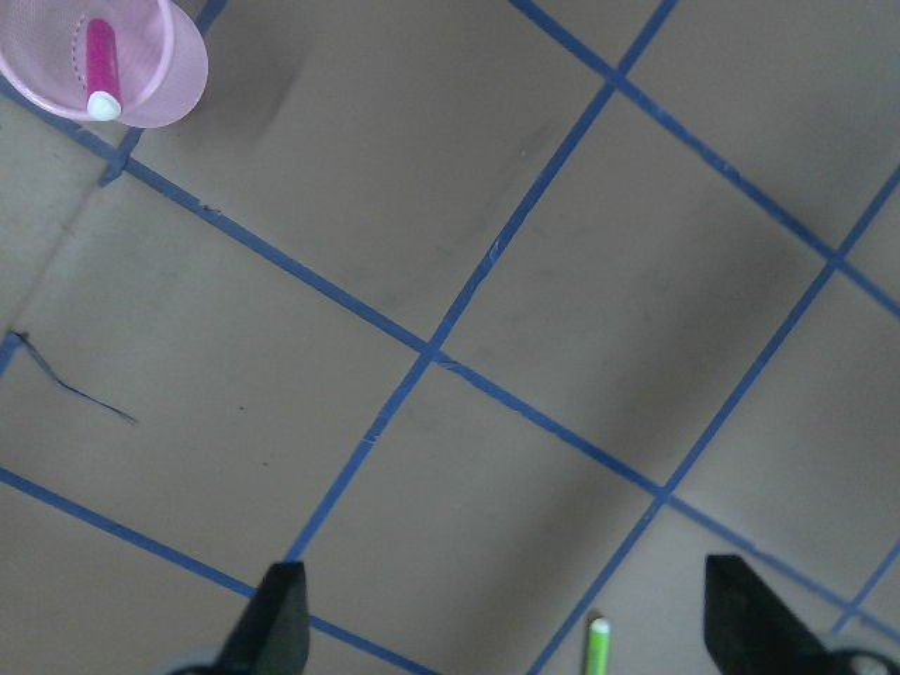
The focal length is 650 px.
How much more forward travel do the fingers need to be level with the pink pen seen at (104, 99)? approximately 17.5 centimeters
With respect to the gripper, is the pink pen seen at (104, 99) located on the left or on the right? left
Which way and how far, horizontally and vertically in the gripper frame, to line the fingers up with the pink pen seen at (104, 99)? left 18.2 centimeters, then up 15.6 centimeters
